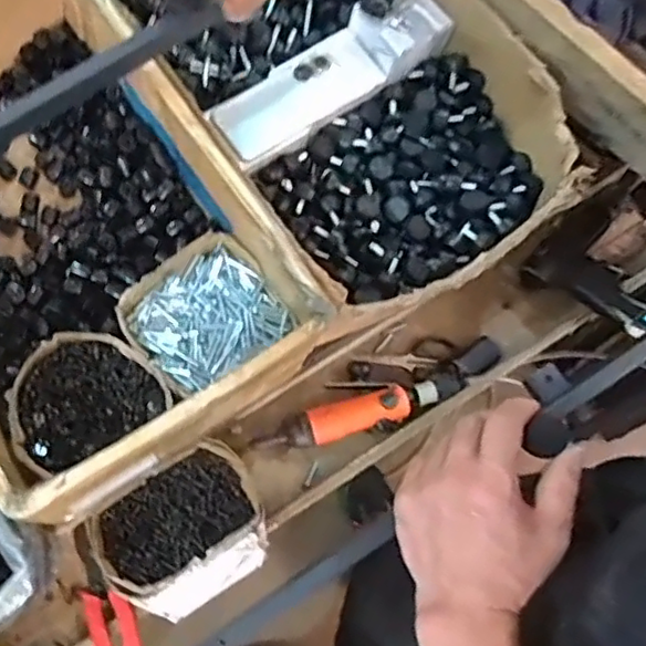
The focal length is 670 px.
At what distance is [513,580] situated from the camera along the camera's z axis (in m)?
0.470

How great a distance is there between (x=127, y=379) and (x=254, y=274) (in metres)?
0.177

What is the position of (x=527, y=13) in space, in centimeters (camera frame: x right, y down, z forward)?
(19.2, -31.0, 77.4)

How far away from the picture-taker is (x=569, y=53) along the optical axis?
2.547ft

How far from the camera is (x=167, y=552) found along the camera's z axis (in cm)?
65.9

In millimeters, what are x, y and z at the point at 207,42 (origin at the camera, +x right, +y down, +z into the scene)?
(-142, -319, 786)

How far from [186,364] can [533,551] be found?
359 millimetres

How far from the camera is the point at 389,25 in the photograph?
0.804 metres

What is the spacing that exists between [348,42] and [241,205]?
29.3 centimetres

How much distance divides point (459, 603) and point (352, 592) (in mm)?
520

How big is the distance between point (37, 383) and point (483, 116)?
0.588 meters

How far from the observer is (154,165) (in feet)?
2.512

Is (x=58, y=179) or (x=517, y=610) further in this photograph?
(x=58, y=179)

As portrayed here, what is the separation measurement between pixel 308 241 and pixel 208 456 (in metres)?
0.261

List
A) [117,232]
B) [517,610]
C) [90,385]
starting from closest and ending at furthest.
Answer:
[517,610] < [90,385] < [117,232]

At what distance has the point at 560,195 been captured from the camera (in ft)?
2.402

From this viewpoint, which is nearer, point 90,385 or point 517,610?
point 517,610

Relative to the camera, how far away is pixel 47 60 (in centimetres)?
78.4

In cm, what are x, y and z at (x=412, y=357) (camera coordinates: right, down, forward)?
(9.5, 4.6, 84.8)

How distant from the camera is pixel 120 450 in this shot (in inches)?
21.40

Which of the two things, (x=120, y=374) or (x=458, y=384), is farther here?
(x=458, y=384)

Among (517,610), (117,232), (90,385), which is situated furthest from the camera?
(117,232)

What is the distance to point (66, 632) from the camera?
67.9 centimetres
